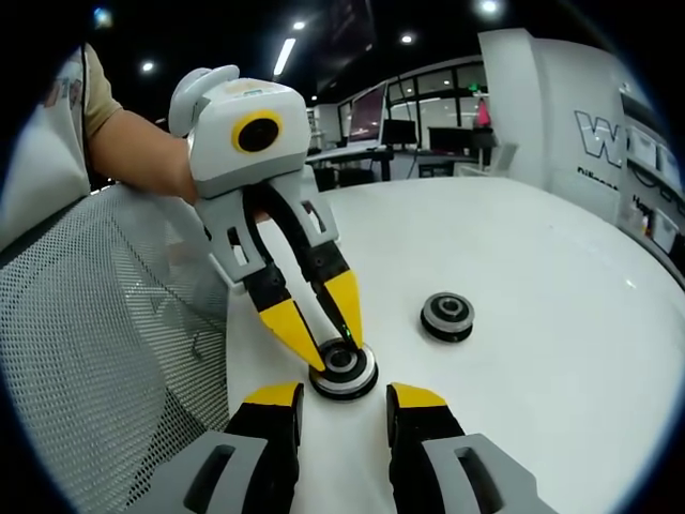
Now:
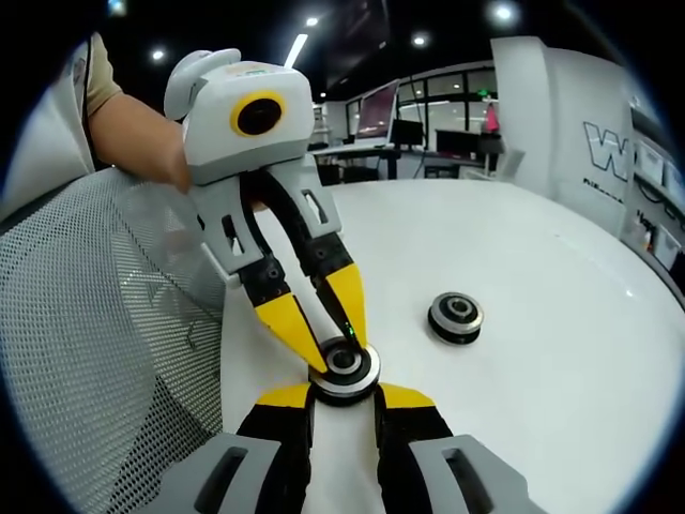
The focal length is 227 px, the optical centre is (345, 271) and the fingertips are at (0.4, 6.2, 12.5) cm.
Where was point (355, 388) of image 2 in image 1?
[351, 385]
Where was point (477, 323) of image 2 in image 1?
[469, 321]
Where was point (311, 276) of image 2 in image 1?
[312, 282]
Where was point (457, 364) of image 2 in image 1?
[451, 360]
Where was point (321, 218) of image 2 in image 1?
[320, 228]
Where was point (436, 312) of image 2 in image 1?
[427, 312]
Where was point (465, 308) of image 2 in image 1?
[455, 307]
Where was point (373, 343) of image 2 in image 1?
[368, 343]
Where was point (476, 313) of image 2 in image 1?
[467, 311]
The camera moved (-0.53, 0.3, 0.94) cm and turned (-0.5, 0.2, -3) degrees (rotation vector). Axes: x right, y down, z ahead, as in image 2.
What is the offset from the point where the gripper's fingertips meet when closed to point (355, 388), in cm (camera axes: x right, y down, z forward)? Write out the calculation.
Same point in image 1: (351, 385)
Lens distortion: small
Corrected for the turn = (351, 385) rotated by (0.5, -0.2, 3) degrees = (344, 383)
Parallax in x = 344 - 355 = -11 px
Pixels from centre = 344 - 345 = -1 px
Depth = (focal length * move right - pixels from centre * move ahead) / parallax = (227 * (-0.53) - (-1) * 0.94) / (-11) = (-120.31 - (-0.94)) / (-11) = -119.37 / (-11) = 10.9 cm
Right of the camera ≈ 0.5 cm
Down from the camera ≈ 6.3 cm
Offset = (right, down, depth) - fingertips = (0.5, 6.3, 10.9) - (0.4, 6.2, 12.5) = (0.1, 0.1, -1.6) cm
Between the fingers? yes
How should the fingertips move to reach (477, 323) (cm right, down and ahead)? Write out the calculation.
Same point in image 1: (469, 321)
Lens distortion: too large to triangulate
Depth by eye ≈ 13.9 cm
Right of the camera ≈ 9.5 cm
Down from the camera ≈ 3.7 cm
Offset = (right, down, depth) - fingertips = (9.5, 3.7, 13.9) - (0.4, 6.2, 12.5) = (9.1, -2.5, 1.4) cm
Between the fingers? no
